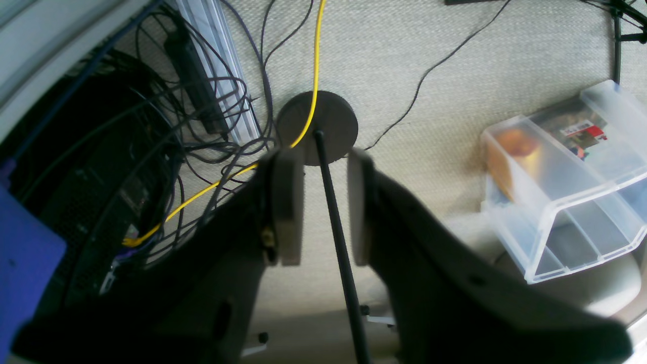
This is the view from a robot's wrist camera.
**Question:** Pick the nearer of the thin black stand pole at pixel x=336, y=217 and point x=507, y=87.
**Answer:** thin black stand pole at pixel x=336, y=217

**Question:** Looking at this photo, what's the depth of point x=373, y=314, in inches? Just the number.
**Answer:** 68.0

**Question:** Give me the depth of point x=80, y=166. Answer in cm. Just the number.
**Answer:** 39.3

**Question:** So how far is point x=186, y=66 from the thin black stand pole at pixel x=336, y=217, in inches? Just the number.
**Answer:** 15.9

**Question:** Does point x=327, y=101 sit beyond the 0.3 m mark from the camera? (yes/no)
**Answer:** Yes.

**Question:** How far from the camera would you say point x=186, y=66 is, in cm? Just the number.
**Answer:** 52.4

